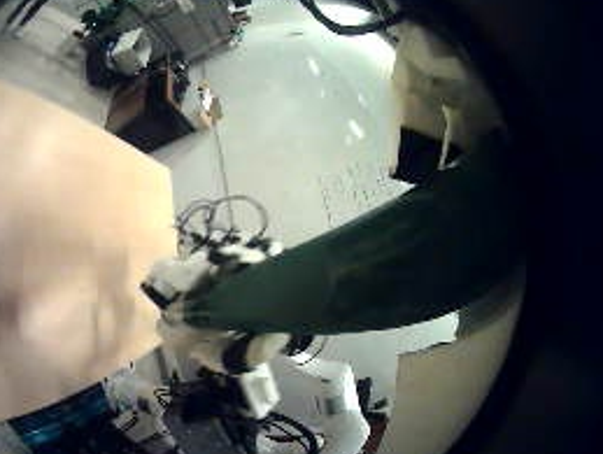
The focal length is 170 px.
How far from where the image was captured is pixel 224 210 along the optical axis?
3.599 ft

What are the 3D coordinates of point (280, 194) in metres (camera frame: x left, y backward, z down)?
(0.125, -1.134, -0.208)

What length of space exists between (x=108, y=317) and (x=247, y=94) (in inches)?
68.49

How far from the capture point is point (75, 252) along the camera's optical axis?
6.05 inches

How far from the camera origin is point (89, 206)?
0.688 feet

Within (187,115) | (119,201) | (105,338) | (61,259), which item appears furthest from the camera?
(187,115)

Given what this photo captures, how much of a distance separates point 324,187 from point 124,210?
3.530 feet

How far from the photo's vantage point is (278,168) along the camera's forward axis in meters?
1.162

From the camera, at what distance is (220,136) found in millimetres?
1180

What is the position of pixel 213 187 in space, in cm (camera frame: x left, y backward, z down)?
(60.1, -111.9, -29.9)

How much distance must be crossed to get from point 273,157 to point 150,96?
3.541ft

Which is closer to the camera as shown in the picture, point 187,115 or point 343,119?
point 187,115

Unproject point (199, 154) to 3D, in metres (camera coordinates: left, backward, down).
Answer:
(0.738, -1.147, -0.596)

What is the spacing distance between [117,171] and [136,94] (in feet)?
3.943

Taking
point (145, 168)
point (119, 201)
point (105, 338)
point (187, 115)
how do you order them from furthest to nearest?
point (187, 115)
point (145, 168)
point (119, 201)
point (105, 338)

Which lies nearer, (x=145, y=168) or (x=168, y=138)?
(x=145, y=168)

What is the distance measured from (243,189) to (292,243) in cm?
47.9

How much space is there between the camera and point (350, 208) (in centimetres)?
114.8

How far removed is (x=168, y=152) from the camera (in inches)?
44.38

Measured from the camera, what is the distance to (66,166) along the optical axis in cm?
13.7

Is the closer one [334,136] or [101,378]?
[101,378]

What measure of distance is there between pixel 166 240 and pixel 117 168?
346 mm

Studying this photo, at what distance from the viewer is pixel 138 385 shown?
197mm
